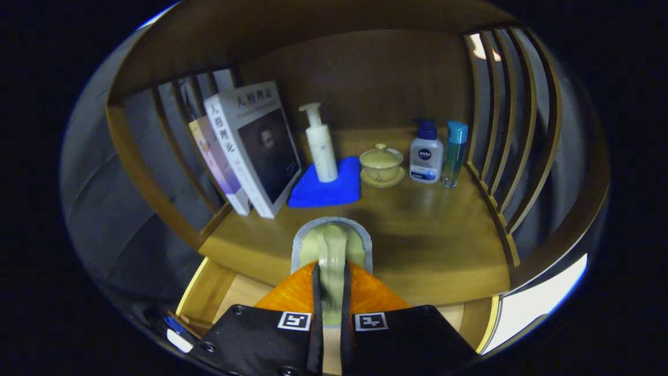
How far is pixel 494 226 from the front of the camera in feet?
0.696

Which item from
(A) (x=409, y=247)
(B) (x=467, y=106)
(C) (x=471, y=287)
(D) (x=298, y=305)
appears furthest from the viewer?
(B) (x=467, y=106)

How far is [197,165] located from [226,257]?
0.627 metres

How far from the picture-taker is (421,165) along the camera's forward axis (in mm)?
315

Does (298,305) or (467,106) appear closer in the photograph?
(298,305)

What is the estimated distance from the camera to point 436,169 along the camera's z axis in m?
0.306

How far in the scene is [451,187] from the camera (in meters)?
0.308

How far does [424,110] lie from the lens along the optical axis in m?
0.323

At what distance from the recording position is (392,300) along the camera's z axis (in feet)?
0.267

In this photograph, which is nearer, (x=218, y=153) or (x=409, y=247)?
(x=409, y=247)

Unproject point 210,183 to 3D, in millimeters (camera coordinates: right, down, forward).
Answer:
(-567, -23, 733)

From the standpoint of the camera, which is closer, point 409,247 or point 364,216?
point 409,247

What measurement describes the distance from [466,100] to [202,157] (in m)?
0.541

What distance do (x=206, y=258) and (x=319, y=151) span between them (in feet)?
1.108

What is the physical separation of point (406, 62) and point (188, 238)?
1.868 ft

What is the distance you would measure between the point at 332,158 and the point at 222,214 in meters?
0.275

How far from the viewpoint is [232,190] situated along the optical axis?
32.0 cm

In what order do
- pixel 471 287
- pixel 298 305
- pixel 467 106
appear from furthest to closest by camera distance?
pixel 467 106, pixel 471 287, pixel 298 305

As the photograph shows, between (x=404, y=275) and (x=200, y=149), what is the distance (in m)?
0.386

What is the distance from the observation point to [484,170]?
0.260 meters

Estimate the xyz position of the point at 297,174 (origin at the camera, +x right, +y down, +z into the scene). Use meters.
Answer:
(-0.082, -0.035, 0.424)

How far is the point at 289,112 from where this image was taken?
1.326 ft

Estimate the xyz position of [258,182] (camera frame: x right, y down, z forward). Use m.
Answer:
(-0.126, -0.010, 0.296)
